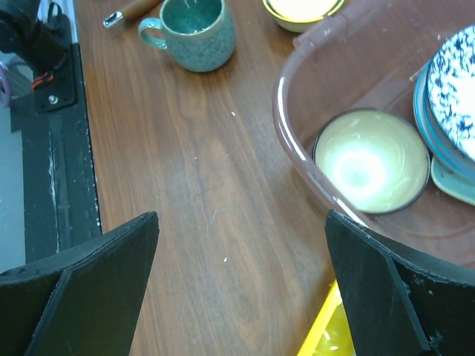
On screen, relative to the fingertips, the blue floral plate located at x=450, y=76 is higher.
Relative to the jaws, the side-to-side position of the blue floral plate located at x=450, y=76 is 9.7 inches to the right.
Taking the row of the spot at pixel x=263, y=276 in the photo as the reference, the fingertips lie above it.
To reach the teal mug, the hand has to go left.
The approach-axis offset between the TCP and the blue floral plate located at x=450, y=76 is 9.2 inches.
